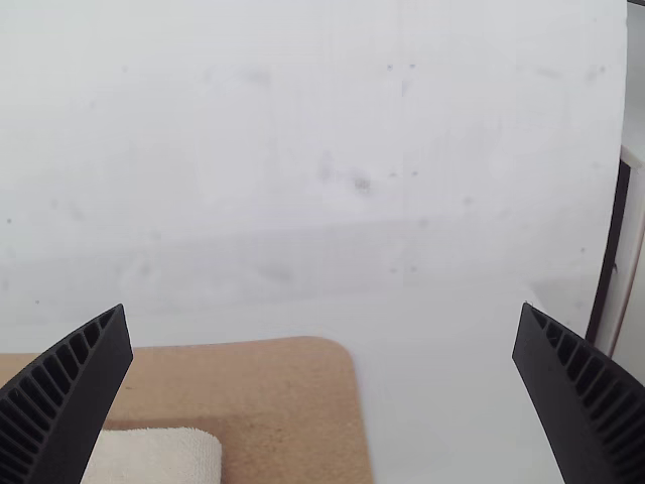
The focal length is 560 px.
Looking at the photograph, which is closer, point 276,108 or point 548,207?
point 276,108

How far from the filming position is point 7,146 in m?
0.66

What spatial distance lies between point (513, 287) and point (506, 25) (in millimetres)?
371

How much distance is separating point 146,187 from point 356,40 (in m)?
0.34

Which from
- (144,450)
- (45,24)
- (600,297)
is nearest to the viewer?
(144,450)

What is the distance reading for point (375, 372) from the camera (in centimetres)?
41.8

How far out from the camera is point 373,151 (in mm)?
724

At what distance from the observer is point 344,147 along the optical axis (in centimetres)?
71.8

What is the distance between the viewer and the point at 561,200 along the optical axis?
783 mm

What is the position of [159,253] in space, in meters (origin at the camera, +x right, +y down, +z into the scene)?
(-0.246, -0.001, 0.775)

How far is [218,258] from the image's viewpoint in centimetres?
78.7

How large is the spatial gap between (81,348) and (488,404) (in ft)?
1.05

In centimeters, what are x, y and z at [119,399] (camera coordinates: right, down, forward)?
(-16.6, 11.5, 39.7)

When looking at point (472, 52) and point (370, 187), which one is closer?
point (472, 52)

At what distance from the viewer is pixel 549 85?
691 mm

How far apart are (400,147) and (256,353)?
15.39 inches

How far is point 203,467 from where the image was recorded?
328 mm

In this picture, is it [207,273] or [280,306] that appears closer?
[280,306]

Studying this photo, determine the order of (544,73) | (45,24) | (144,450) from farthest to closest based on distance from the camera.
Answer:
(544,73) > (45,24) > (144,450)

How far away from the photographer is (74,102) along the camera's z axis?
0.65 m

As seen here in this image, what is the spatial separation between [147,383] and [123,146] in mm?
394

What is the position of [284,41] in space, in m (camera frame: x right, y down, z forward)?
(-0.056, -0.263, 0.643)

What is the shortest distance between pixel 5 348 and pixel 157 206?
0.33m
